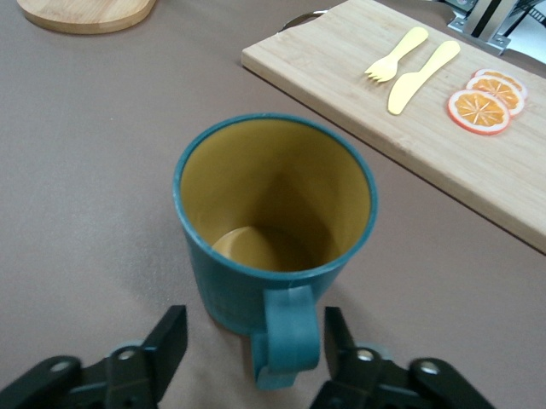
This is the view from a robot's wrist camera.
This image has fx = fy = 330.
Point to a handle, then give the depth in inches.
(x=287, y=338), 4.3 in
